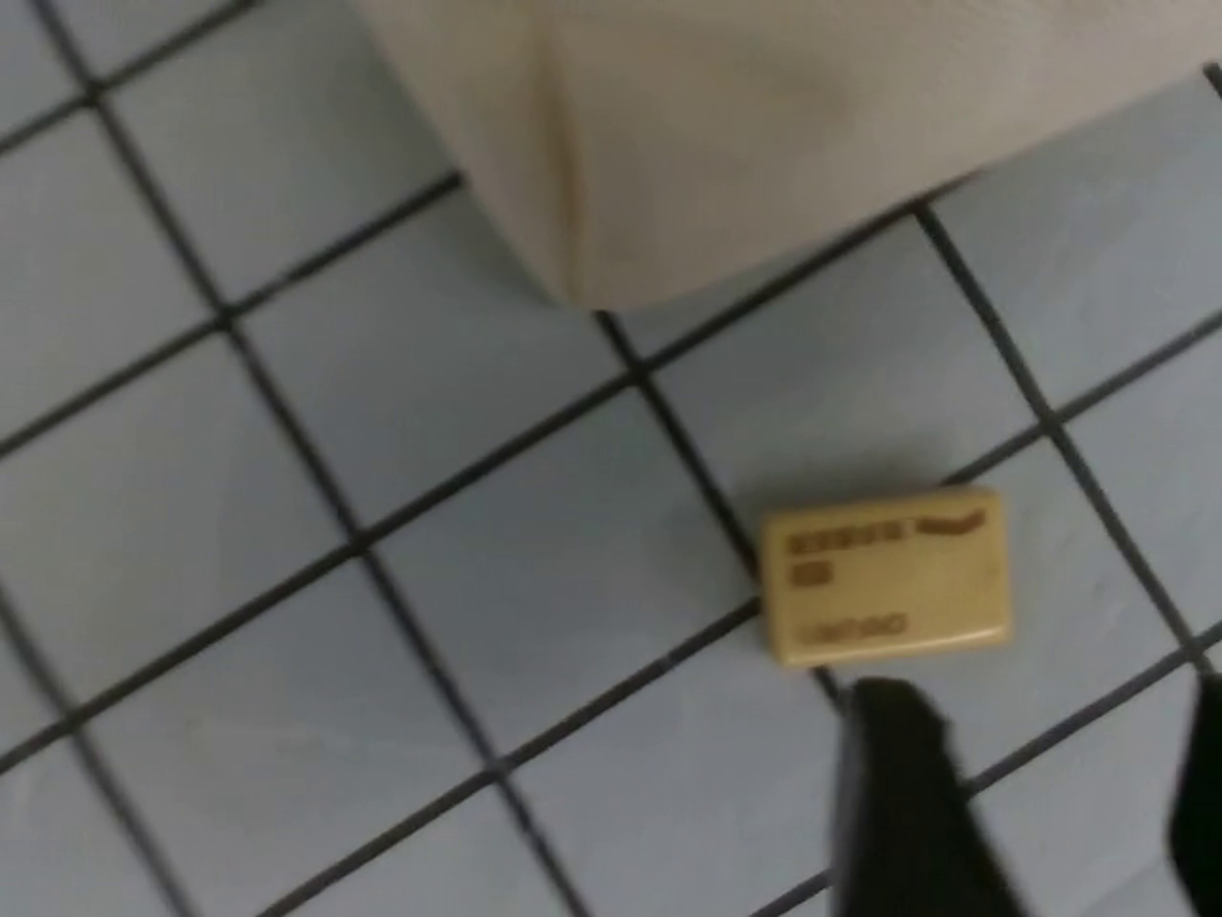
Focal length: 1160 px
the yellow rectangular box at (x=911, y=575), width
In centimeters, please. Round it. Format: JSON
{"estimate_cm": 2}
